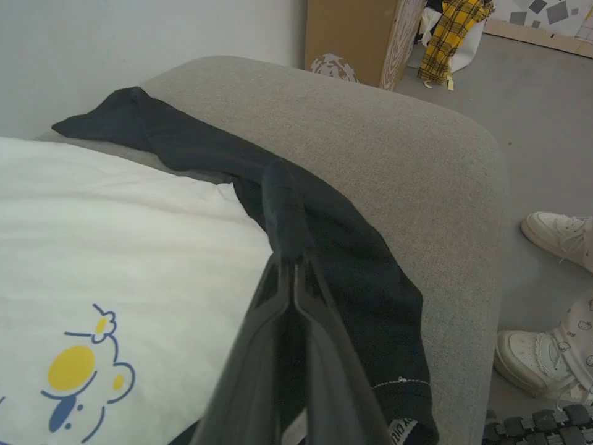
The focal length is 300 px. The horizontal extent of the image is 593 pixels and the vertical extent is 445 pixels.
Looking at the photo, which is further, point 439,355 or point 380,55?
point 380,55

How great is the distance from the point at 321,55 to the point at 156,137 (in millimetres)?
788

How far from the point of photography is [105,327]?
16.8 centimetres

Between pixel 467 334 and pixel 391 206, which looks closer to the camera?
pixel 467 334

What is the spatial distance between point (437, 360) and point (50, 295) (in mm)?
237

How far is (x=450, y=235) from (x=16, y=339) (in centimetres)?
29.6

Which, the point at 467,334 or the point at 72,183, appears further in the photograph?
the point at 72,183

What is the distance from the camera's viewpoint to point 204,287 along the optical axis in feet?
0.62

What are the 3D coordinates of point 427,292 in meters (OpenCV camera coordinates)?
(0.092, 0.050, 0.213)

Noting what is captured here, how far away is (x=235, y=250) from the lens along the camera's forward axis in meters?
0.21

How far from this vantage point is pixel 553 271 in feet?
2.18

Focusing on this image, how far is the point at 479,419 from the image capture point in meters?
0.17

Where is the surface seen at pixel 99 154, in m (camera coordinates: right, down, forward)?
(-0.179, -0.062, 0.275)

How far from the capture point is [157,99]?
0.36 meters

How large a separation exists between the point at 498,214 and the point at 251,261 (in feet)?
0.74

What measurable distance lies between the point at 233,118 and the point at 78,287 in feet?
0.71

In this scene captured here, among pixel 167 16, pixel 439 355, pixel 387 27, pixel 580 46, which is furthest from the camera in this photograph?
pixel 580 46

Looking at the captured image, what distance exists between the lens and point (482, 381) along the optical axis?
0.596 feet

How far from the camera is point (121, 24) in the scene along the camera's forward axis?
46.4cm

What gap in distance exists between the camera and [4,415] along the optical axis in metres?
0.14

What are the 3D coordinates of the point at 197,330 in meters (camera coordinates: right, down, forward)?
(-0.056, 0.061, 0.172)

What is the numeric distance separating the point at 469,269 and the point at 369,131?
0.561ft

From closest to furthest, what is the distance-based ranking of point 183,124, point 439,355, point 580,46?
1. point 439,355
2. point 183,124
3. point 580,46
